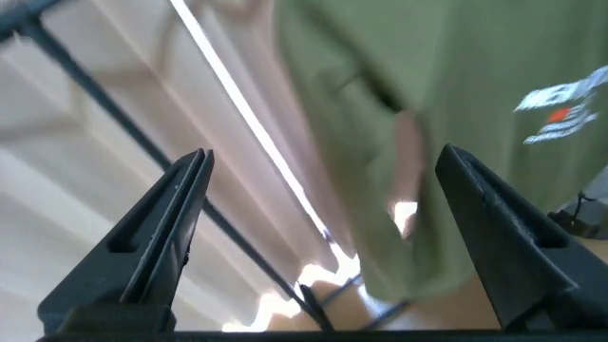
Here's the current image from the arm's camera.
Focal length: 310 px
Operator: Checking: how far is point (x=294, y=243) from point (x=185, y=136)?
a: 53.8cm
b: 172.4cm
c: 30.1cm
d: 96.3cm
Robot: a
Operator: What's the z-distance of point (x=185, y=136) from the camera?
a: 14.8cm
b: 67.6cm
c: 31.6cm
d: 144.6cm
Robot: b
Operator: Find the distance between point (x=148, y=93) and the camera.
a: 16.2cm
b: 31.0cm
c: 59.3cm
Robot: c
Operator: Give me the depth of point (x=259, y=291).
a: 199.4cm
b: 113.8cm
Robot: b
